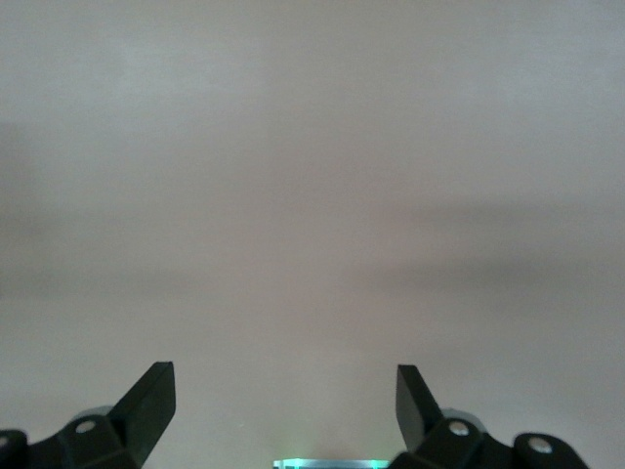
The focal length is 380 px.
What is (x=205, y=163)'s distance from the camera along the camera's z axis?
0.498 metres

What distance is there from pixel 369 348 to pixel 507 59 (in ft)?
1.401

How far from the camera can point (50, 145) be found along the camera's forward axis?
0.496 meters

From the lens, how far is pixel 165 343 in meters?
0.573

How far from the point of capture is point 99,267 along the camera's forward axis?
1.776 feet

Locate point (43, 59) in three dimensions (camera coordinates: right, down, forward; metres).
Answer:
(-0.339, -0.221, 0.468)

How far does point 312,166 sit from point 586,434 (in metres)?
0.606

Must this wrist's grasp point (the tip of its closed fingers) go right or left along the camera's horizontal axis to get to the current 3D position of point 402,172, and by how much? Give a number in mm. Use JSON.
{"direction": "right", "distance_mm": 126}

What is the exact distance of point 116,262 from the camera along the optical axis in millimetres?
539

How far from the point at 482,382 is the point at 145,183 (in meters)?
0.575

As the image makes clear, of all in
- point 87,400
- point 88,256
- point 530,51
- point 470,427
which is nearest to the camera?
point 470,427

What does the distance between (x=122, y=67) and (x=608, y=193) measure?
649mm

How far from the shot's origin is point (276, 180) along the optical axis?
50.2cm

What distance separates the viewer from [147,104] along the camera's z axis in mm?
479

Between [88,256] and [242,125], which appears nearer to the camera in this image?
[242,125]

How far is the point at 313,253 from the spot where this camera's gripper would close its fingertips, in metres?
0.366

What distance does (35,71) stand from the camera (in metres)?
0.472

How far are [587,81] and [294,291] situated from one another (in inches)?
18.14

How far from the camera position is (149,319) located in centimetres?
56.2

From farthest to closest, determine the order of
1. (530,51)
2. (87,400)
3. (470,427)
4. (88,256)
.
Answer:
(87,400) → (88,256) → (530,51) → (470,427)

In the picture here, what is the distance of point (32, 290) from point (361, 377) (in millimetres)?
509

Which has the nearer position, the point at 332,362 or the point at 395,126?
the point at 395,126

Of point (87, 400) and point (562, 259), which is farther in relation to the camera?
point (87, 400)

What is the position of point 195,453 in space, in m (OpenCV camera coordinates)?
(-0.200, 0.366, 0.629)

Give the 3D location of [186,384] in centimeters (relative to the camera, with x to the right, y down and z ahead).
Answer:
(-20.3, 23.4, 59.1)

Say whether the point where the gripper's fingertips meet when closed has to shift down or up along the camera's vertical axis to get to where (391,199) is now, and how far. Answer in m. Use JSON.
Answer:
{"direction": "up", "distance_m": 0.108}

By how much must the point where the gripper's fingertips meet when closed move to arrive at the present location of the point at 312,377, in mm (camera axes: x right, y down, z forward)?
(8, 159, 419)
